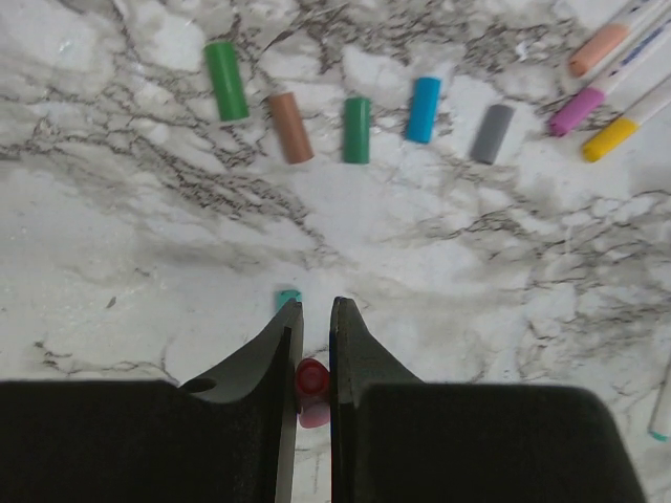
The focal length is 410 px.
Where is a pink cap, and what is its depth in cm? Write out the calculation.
Pixel: (577, 110)
Edges: (552, 132), (598, 90)
Size in the image = sqrt((598 - 552)^2 + (132 - 90)^2) = 62 px
True size: about 3.3 cm
Depth = focal length * true size / size in the image = 410 * 3.3 / 62 = 21.8 cm
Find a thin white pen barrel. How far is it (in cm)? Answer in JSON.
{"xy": [615, 70], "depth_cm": 23.0}
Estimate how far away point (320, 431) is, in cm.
24.3
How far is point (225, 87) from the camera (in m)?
0.17
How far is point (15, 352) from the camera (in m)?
0.18
